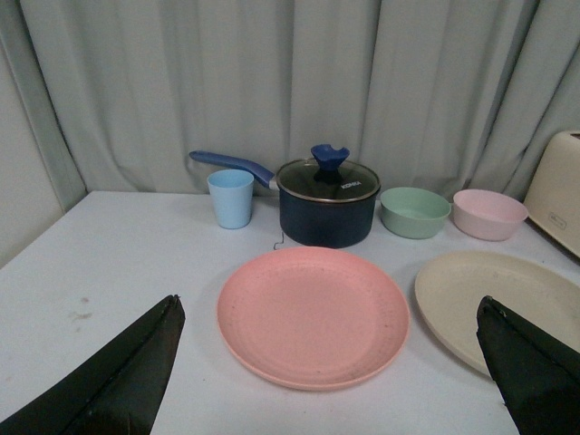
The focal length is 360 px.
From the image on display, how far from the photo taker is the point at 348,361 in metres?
0.39

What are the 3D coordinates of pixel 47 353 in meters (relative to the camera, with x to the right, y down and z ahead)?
(-0.270, 0.146, 0.399)

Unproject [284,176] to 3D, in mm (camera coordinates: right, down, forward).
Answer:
(-9, -76, 590)

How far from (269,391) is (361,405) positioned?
9.1cm

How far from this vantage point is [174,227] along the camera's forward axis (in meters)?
0.62

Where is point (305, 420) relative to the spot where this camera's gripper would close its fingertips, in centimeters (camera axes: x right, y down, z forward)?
(0.6, 16.5, 23.7)

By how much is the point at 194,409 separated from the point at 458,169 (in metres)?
0.59

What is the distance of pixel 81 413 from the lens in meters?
0.06

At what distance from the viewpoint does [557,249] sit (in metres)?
0.59

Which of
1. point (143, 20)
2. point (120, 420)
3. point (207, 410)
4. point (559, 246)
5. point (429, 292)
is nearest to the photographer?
point (120, 420)

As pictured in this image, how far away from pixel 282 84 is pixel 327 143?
12.8 cm

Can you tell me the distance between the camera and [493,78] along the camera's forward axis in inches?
22.38

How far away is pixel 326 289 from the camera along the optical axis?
491 mm

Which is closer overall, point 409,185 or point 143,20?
point 143,20

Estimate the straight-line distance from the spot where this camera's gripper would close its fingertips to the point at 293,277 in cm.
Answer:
41.3

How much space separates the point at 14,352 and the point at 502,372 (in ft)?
1.60

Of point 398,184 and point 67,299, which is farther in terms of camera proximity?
point 398,184

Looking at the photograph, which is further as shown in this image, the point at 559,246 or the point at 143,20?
the point at 559,246

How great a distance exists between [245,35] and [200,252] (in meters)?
0.34

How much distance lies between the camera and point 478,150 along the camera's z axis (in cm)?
65.1

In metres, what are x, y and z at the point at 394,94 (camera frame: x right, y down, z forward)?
(0.170, -0.207, 0.583)

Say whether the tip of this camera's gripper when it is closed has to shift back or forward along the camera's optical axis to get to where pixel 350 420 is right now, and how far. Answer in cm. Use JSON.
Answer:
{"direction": "forward", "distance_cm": 23.7}

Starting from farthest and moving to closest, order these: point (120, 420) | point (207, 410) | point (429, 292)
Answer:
point (429, 292)
point (207, 410)
point (120, 420)

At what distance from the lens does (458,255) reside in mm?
523

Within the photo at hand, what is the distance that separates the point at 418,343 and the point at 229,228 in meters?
0.35

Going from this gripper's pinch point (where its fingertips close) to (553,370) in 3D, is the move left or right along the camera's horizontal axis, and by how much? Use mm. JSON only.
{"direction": "right", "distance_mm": 45}

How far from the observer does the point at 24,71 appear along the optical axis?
1.805 ft
